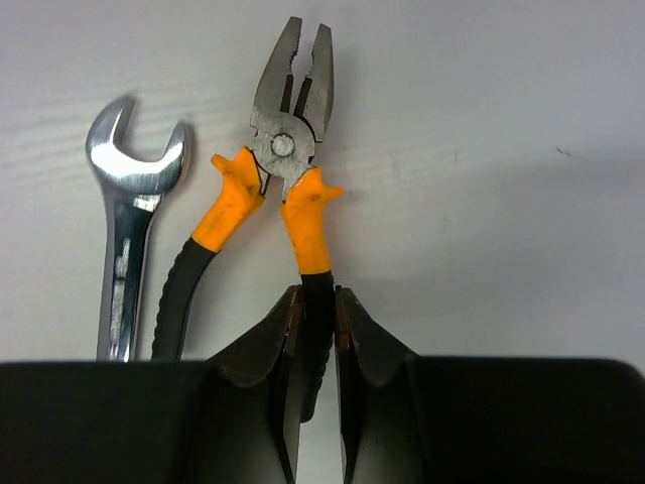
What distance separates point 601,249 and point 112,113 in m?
0.195

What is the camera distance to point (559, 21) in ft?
0.469

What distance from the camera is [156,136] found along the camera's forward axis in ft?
0.483

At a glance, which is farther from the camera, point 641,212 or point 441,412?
point 641,212

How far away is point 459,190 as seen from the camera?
15.2 cm

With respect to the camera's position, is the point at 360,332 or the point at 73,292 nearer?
the point at 360,332

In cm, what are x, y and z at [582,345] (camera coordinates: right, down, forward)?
(10.8, 4.3, 16.1)

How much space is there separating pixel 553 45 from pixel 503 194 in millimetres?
56

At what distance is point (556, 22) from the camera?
143mm

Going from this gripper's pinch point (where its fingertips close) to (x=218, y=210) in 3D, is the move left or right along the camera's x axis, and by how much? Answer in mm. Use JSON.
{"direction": "left", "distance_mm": 34}

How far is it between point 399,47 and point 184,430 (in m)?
0.146

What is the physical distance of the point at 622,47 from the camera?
145mm

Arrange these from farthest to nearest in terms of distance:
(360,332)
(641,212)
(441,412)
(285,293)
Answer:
(641,212) > (285,293) > (360,332) > (441,412)

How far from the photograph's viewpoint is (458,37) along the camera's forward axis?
143 mm

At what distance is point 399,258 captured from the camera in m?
0.155

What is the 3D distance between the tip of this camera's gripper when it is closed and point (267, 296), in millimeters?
22

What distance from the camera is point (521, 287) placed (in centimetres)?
15.7

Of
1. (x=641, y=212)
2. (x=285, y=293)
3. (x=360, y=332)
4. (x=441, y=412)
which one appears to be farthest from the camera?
(x=641, y=212)

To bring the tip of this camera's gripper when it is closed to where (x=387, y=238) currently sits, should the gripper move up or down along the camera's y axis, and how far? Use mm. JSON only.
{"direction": "up", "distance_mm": 22}

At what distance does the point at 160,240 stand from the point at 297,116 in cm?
7.1

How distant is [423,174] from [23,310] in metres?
0.166

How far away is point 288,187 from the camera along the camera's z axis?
132 mm

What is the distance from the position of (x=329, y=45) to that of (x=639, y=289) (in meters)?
0.154

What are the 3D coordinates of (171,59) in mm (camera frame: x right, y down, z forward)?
(-54, -66, 143)

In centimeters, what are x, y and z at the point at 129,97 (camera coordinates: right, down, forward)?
(-7.0, -5.3, 14.5)

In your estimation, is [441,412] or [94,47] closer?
[441,412]

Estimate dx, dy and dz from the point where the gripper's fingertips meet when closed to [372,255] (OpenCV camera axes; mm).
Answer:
(21, -15, 6)
